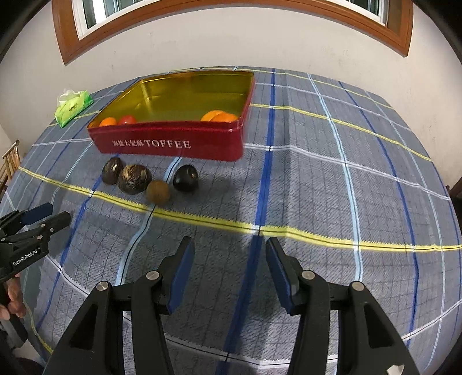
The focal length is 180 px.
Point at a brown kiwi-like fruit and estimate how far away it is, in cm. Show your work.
Position in the image: (158, 192)
Edge pixels: (153, 203), (164, 181)
Span in pixels = √((164 − 153)² + (203 − 181)²) = 25 px
Real span ≈ 2.3 cm
Distance = focal length × real span ÷ span in pixels = 180 × 2.3 ÷ 25 = 16.6 cm
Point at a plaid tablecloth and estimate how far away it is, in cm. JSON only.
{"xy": [317, 179], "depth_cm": 17.7}
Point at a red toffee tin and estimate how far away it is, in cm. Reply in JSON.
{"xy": [173, 144], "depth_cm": 18.6}
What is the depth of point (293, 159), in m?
0.191
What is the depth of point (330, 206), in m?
0.159
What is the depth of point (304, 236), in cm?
14.2
